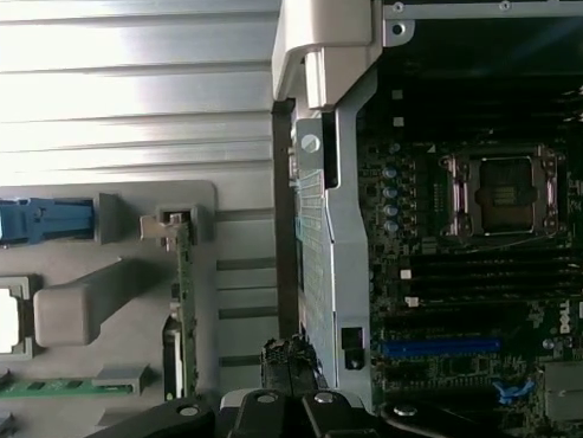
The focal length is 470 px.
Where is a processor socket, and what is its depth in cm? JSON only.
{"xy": [504, 187], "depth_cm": 36.3}
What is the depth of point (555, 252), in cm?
36.6
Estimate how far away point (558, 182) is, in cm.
36.8
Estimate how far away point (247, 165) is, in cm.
37.8
